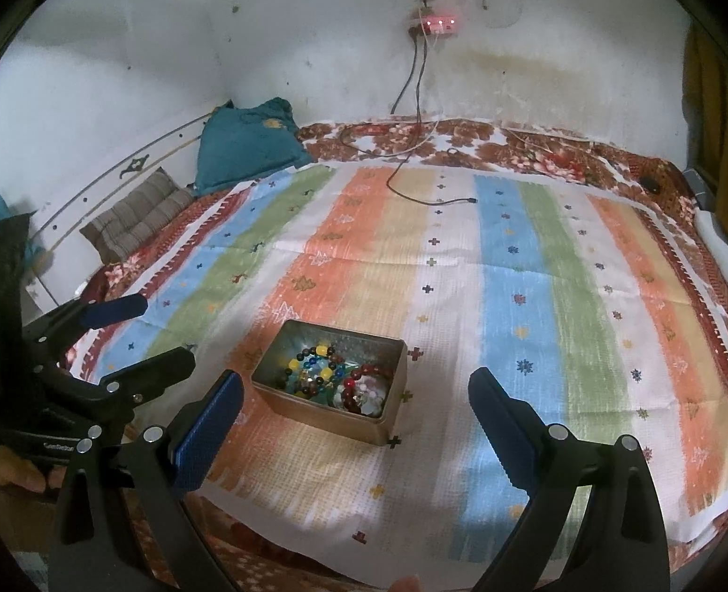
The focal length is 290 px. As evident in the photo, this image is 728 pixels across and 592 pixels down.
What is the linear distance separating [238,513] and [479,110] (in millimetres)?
1235

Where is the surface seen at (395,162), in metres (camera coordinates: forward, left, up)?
(0.773, -0.092, 0.386)

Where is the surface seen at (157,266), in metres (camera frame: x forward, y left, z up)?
(0.564, 0.498, 0.071)

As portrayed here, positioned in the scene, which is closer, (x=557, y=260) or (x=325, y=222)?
(x=557, y=260)

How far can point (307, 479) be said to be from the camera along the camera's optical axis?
0.784 ft

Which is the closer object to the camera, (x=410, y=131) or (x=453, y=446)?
(x=453, y=446)

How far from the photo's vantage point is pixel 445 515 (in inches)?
7.84

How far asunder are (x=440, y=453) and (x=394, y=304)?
21.8cm

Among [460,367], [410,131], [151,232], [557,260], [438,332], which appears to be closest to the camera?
[460,367]

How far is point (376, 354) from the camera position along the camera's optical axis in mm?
310

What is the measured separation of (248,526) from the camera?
19.4 cm

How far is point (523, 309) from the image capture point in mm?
368

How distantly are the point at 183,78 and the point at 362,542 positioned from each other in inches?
59.98

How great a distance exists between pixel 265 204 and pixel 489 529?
2.543 feet

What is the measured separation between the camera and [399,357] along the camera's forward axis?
11.61 inches

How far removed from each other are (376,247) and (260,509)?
0.43 metres

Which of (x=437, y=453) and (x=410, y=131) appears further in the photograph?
(x=410, y=131)

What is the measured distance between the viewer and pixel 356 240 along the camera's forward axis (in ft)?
1.73

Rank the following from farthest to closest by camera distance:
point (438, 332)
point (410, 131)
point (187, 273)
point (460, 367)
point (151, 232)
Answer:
1. point (410, 131)
2. point (151, 232)
3. point (187, 273)
4. point (438, 332)
5. point (460, 367)

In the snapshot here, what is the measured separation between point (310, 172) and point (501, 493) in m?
0.85

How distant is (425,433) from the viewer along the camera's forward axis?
26.9cm

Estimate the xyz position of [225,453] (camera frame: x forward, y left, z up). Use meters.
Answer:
(0.261, 0.154, -0.175)

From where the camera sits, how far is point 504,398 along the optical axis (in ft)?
0.29
